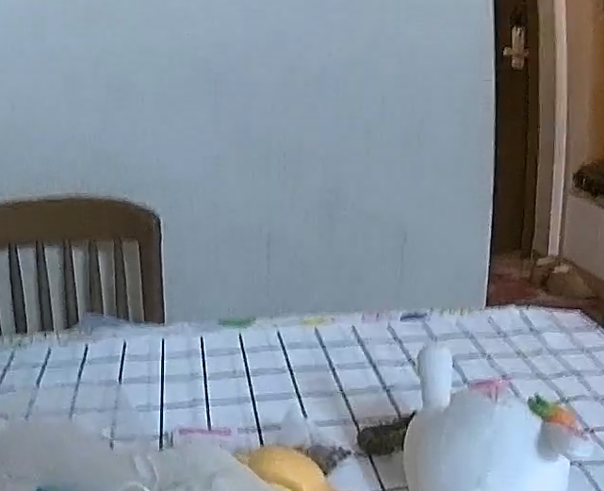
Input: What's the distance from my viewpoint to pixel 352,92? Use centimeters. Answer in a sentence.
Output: The camera sees pixel 352,92 at a depth of 139.7 cm.
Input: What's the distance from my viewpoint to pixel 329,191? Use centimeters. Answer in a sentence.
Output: The camera sees pixel 329,191 at a depth of 143.9 cm.
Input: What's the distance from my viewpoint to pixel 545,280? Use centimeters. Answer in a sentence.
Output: The camera sees pixel 545,280 at a depth of 300.0 cm.
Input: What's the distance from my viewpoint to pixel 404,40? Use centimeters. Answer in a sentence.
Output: The camera sees pixel 404,40 at a depth of 139.4 cm.
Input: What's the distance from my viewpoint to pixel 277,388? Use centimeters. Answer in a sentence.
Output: The camera sees pixel 277,388 at a depth of 59.4 cm.
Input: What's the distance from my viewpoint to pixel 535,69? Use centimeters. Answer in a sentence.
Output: The camera sees pixel 535,69 at a depth of 314.5 cm.
